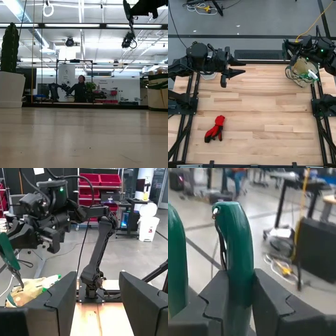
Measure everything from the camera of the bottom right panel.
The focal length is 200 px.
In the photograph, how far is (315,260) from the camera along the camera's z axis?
2376 millimetres

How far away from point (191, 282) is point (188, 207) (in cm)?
256.0

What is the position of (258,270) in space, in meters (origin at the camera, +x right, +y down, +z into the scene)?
(0.003, 0.009, 0.103)

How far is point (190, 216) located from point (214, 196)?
97.4 cm

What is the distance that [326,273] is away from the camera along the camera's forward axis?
2.35 meters

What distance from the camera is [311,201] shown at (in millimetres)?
2660

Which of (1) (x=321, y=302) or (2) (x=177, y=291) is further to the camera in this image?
(1) (x=321, y=302)

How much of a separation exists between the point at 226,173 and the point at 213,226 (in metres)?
1.95

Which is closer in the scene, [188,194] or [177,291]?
[177,291]

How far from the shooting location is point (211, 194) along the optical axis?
4.47 meters

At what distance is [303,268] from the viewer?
2.51m

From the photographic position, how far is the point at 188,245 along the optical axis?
2.71 m

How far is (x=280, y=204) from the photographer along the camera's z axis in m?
3.10

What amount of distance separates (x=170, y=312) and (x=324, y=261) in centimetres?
237.2

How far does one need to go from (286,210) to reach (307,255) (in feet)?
7.12

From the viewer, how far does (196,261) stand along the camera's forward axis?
238.7cm

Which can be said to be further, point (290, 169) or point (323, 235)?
point (290, 169)

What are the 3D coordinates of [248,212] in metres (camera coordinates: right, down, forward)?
(-0.079, -0.849, 4.302)

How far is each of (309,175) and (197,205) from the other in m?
2.67

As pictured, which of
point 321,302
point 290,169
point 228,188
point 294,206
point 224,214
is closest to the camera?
point 224,214

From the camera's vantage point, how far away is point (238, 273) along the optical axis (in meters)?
0.10

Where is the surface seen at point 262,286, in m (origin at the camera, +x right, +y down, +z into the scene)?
(0.004, 0.014, 0.084)

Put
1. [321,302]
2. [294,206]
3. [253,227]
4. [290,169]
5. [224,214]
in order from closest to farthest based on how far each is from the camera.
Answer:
[224,214], [321,302], [290,169], [253,227], [294,206]
